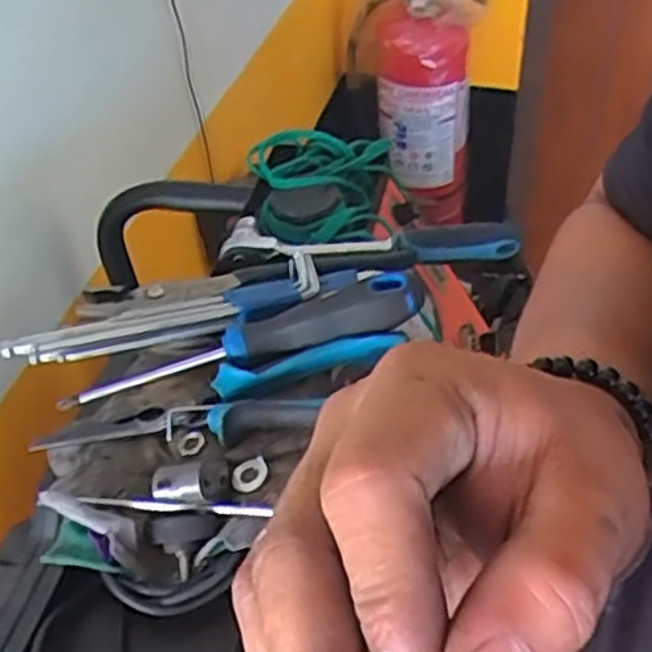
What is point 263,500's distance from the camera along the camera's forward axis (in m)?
0.40

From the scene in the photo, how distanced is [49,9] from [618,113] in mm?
987

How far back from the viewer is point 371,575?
166 mm

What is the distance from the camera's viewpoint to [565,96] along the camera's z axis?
1413 millimetres

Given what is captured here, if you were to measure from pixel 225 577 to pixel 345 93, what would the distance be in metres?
1.08

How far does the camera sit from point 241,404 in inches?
16.34

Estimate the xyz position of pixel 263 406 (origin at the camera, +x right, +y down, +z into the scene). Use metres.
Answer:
(-0.032, 0.040, 0.417)

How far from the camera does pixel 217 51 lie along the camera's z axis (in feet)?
3.35

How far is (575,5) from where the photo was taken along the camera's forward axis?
1305mm

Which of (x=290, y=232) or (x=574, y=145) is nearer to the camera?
(x=290, y=232)

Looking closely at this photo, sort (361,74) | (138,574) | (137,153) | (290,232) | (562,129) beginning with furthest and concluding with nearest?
(562,129) → (361,74) → (137,153) → (290,232) → (138,574)

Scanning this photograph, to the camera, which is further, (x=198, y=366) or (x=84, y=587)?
(x=198, y=366)

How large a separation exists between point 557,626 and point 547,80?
136.3 cm

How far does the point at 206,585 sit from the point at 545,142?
1253 millimetres

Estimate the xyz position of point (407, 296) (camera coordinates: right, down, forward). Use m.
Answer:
(0.043, -0.016, 0.435)

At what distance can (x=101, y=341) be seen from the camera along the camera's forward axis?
1.495 feet

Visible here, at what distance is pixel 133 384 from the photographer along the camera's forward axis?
45.7 centimetres

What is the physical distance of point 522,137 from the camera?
1.45m

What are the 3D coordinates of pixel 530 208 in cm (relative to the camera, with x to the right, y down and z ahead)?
(37.9, -21.7, 150.5)

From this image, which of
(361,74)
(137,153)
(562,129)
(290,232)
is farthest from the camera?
(562,129)

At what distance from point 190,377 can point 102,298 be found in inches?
3.60

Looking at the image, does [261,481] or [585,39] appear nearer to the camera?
[261,481]

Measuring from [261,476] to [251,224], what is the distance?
0.659ft
